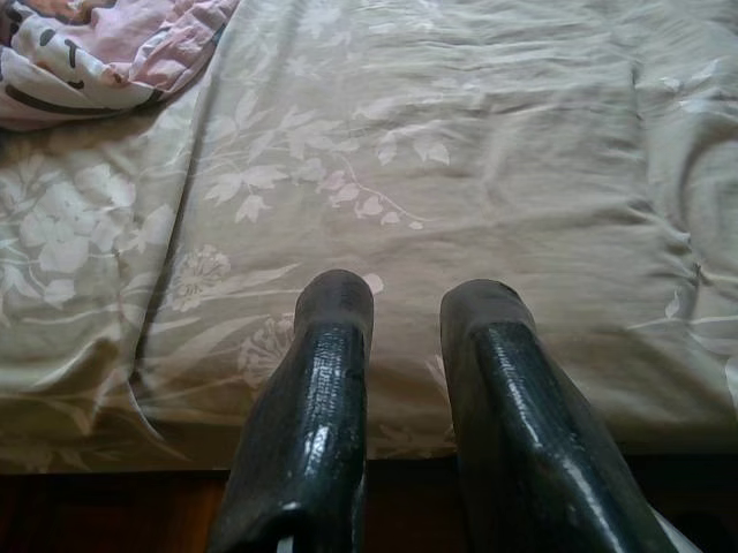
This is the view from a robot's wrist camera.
The distance separating pixel (526, 251) and the floral beige sheet near (462, 139) is roughly 129 mm.
The distance separating pixel (216, 296) and pixel (208, 413) is roughly 91 mm.
The distance separating pixel (374, 255) and pixel (459, 274) is roughly 70 mm.
The distance separating pixel (43, 149) and pixel (21, 451) is roughly 292 mm.
The range from the camera to the floral beige sheet near (462, 139) is 422 mm.
The distance between the lens and pixel (216, 296) is 372 mm.
